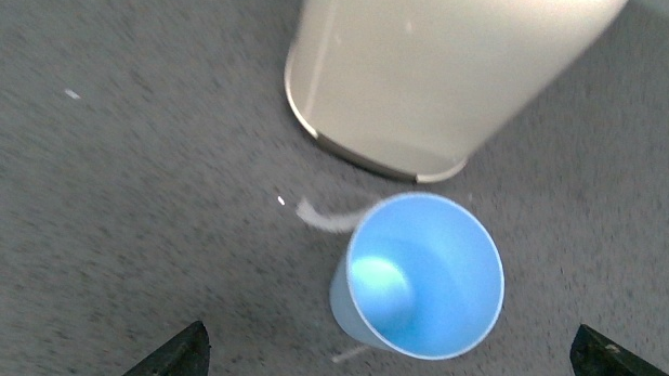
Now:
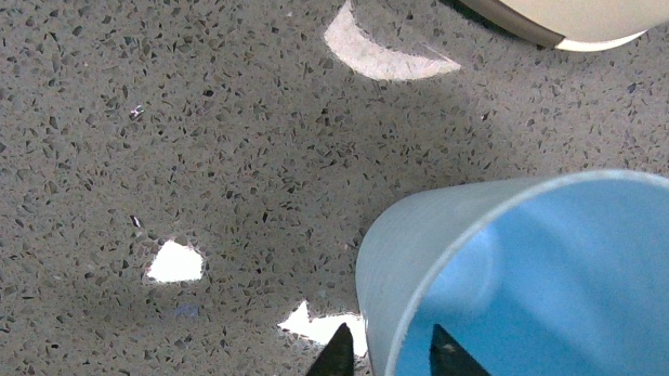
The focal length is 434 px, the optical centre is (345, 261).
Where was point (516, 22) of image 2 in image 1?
[392, 172]
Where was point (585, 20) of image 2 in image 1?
[420, 166]
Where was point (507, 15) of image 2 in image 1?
[387, 170]
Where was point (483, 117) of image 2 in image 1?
hidden
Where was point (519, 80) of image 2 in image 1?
hidden
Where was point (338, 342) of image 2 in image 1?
on the gripper
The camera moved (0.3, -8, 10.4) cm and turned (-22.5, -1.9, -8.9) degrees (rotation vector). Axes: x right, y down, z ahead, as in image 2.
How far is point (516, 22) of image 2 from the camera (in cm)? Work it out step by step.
In image 1: (392, 172)
Lens distortion: small
Corrected for the turn = (392, 172) rotated by (22.5, 1.9, 8.9) degrees = (447, -21)
Disparity in x = 447 - 516 = -69 px
Pixels from centre = 447 - 345 = 102 px
Depth = (focal length * move right - pixels from centre * move ahead) / disparity = (434 * 0.3 - 102 * 10.4) / (-69) = (130.2 - 1060.8) / (-69) = -930.6 / (-69) = 13.5 cm
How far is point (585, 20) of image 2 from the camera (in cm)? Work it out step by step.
In image 1: (420, 166)
Lens distortion: small
Corrected for the turn = (420, 166) rotated by (22.5, 1.9, 8.9) degrees = (482, -24)
Disparity in x = 482 - 585 = -103 px
Pixels from centre = 482 - 345 = 137 px
Depth = (focal length * move right - pixels from centre * move ahead) / disparity = (434 * 0.3 - 137 * 10.4) / (-103) = (130.2 - 1424.8) / (-103) = -1294.6 / (-103) = 12.6 cm
